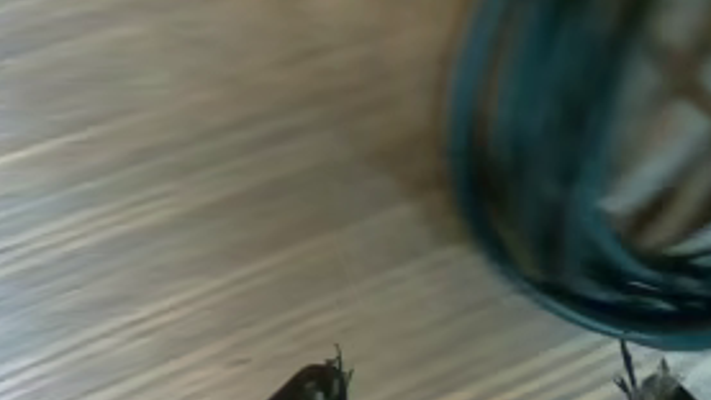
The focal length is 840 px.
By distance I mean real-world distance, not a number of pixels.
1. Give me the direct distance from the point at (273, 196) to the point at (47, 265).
1.5 in
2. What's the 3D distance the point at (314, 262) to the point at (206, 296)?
0.8 in
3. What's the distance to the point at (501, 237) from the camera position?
6.9 in
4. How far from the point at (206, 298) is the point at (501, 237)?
2.3 in
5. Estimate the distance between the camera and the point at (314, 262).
6.6 in
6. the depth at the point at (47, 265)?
6.1 in
